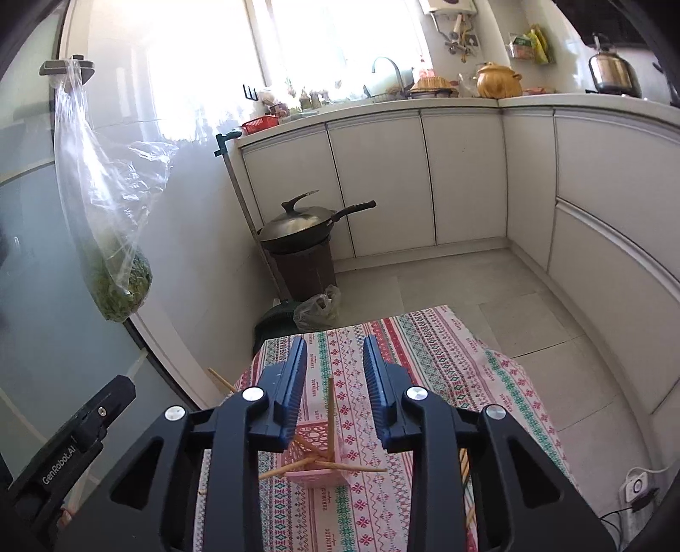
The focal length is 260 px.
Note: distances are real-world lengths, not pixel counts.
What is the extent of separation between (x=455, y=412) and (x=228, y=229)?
0.97 m

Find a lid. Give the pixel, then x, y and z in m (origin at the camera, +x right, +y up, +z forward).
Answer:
(304, 223), at (-0.112, 0.207, 0.916)

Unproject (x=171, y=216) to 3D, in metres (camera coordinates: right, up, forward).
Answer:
(-0.449, 0.176, 0.600)

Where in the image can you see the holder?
(319, 461)

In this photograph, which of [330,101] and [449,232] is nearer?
[449,232]

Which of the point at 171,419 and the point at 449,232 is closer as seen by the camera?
the point at 171,419

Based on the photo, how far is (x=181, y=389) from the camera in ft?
1.37

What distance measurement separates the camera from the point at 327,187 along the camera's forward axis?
1103 mm

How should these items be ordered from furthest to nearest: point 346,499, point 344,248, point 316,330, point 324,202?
1. point 344,248
2. point 324,202
3. point 316,330
4. point 346,499

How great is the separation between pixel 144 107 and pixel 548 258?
4.821 ft

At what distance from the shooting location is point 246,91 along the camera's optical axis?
1.10 meters

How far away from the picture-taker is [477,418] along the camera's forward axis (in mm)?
71

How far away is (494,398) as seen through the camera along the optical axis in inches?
13.66

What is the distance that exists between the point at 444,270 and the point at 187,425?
4.077 ft

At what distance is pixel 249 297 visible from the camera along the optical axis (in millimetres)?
1001

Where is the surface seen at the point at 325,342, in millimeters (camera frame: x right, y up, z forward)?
(-23, -133, 564)

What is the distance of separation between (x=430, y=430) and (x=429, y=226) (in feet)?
3.99

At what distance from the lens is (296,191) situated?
1.12 meters

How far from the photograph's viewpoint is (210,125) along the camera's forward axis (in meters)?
0.80
